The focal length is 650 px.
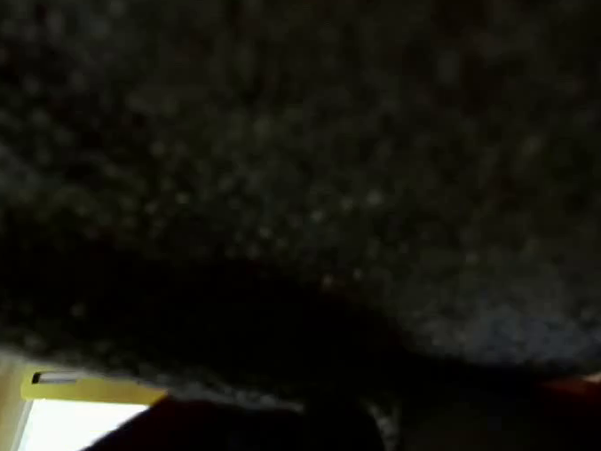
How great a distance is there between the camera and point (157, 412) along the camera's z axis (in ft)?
0.355

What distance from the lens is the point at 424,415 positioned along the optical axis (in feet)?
0.374

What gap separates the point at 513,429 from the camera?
0.335 feet

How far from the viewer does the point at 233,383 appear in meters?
0.096

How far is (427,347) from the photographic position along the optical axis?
110 mm

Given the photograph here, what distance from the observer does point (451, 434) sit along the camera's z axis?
10.4 centimetres

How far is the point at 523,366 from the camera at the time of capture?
0.375 ft

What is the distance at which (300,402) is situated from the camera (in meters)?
0.105

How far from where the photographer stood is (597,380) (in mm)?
126
